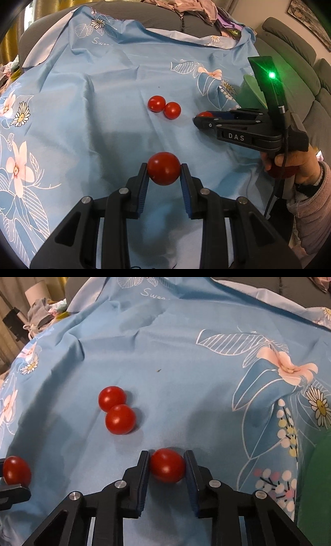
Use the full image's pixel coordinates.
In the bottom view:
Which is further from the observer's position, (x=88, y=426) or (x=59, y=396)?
(x=59, y=396)

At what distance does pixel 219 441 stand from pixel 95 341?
8.67 inches

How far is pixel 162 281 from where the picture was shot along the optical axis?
322 mm

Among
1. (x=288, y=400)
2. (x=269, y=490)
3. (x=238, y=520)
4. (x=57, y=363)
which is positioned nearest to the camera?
(x=238, y=520)

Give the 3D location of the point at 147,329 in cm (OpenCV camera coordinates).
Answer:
(-2.5, -11.2, 19.0)

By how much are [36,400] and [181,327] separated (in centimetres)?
21.9

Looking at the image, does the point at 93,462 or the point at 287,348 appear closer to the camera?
the point at 93,462

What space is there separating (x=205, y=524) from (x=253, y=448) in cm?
7.6

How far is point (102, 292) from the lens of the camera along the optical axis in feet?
1.196

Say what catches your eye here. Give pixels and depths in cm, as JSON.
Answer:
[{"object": "cloth", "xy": [180, 348], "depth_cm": 18.5}]

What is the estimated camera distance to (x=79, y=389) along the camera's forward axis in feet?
0.608

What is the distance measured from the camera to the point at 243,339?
0.166m

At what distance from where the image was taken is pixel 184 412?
0.491 feet

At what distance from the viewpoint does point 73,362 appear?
0.202m

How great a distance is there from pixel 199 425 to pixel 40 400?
0.653 ft

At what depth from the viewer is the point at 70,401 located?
0.175 metres

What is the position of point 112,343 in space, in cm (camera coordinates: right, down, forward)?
(-7.8, -10.0, 20.0)

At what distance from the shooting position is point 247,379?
0.149 metres
